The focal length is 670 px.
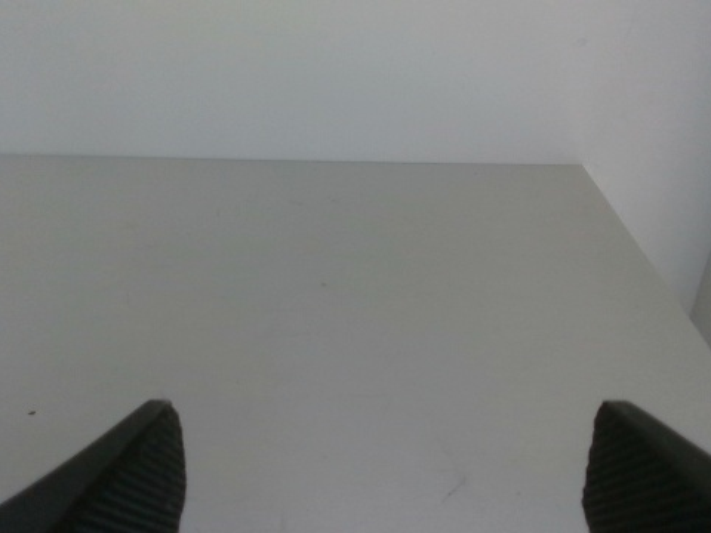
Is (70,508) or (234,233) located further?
(234,233)

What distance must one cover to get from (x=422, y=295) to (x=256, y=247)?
13.0cm

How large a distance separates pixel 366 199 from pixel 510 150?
0.160 m

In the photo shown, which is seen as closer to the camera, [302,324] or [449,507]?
[449,507]

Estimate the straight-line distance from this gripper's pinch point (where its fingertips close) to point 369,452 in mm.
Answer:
215

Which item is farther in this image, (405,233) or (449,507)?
(405,233)

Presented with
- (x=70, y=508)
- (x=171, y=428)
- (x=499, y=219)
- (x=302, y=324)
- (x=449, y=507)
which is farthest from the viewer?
(x=499, y=219)

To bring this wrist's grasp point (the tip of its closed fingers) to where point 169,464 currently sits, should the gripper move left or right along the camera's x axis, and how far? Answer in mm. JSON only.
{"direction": "left", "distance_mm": 36}

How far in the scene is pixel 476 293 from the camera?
0.447 meters

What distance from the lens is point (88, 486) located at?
0.085m

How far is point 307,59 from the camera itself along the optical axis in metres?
0.586

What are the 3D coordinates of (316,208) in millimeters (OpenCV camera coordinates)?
(-32, -48, 549)

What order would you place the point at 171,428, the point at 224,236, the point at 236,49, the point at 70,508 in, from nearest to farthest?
the point at 70,508
the point at 171,428
the point at 224,236
the point at 236,49

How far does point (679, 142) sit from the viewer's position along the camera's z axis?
0.628 m

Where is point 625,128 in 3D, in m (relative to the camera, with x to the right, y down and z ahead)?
(0.249, -0.128, 0.620)

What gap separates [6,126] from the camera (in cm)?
61.9

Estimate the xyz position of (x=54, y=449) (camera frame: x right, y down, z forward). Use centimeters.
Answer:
(-14.4, 8.7, 32.1)

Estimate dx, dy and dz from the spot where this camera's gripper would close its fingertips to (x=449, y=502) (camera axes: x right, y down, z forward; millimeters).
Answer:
(36, 74, 182)

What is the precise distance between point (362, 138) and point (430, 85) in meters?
0.078

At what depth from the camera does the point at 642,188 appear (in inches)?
25.69

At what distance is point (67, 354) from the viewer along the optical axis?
38.1 cm

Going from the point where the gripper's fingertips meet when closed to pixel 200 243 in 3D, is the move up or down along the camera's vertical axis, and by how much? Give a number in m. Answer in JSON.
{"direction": "up", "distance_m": 0.048}

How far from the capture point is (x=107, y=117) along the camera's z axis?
614 millimetres

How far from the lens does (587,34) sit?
57.7 cm

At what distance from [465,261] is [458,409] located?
155 mm

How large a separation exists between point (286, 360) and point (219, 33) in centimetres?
32.7

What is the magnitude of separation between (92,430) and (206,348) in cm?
7.9
